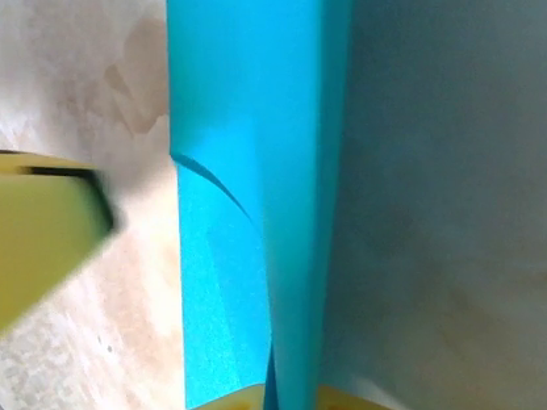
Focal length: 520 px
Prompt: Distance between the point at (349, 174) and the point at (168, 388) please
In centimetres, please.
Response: around 12.4 centimetres

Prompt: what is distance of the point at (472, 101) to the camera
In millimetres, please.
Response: around 71 millimetres

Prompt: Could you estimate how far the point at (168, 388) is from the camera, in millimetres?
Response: around 181 millimetres

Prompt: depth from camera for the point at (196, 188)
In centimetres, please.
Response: around 12.7 centimetres

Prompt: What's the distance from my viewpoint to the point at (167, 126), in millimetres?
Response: around 132 millimetres

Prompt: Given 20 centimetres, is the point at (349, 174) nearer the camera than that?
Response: yes

